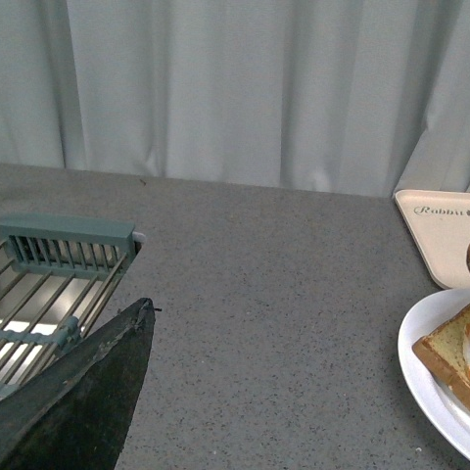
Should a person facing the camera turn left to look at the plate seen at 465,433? yes
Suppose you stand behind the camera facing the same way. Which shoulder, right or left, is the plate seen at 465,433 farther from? left
